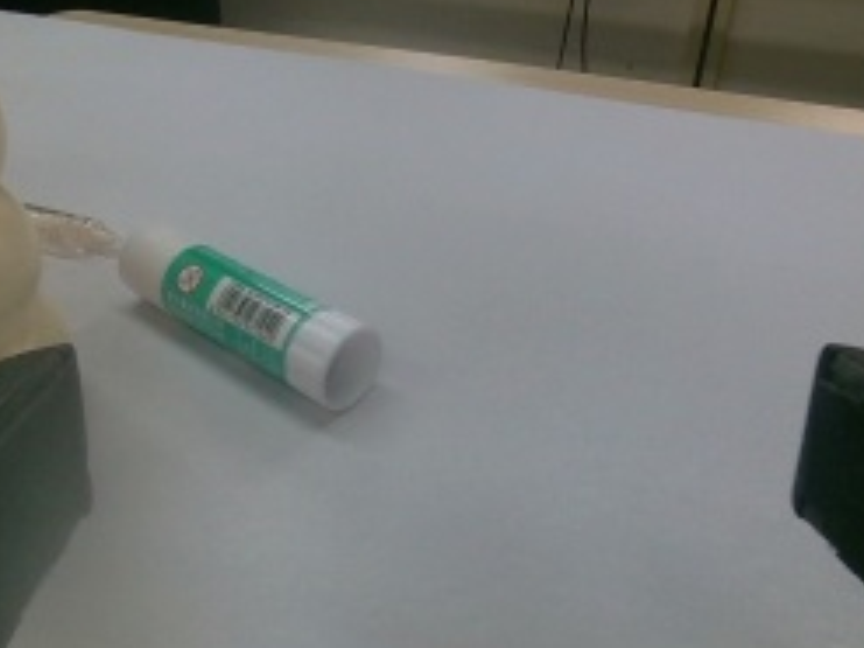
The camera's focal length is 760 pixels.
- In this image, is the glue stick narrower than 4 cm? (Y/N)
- Y
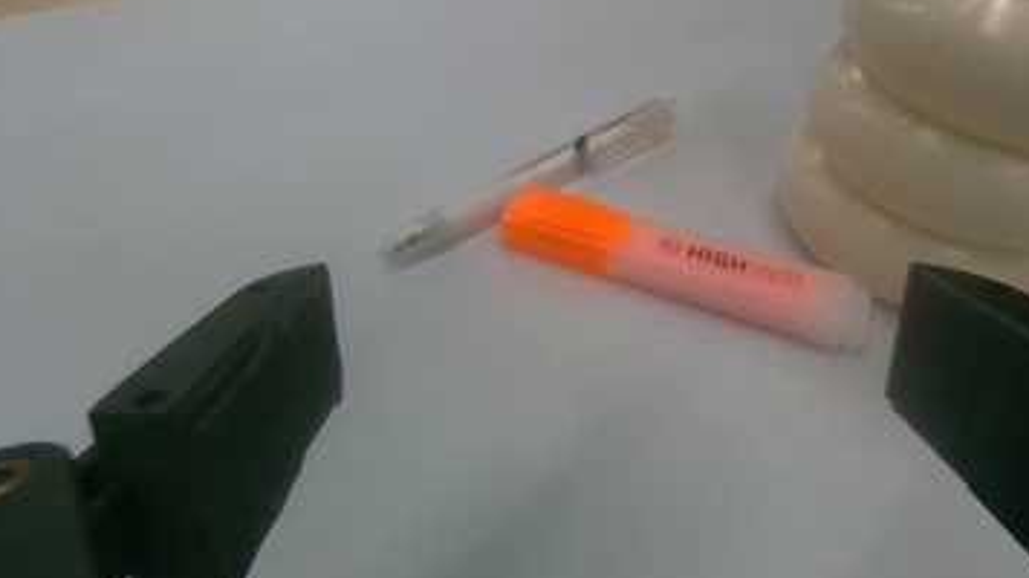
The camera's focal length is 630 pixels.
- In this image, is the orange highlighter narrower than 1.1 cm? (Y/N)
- N
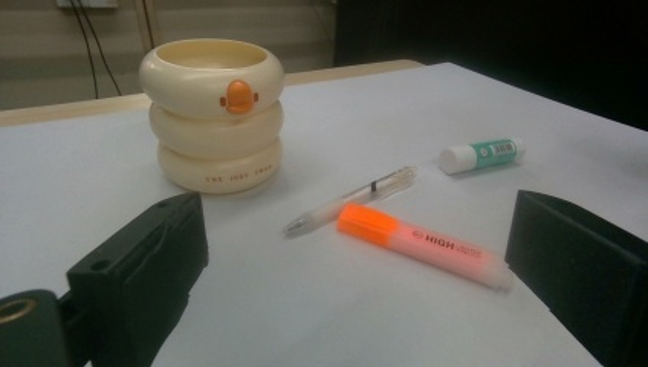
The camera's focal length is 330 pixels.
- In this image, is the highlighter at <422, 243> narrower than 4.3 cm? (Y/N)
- Y
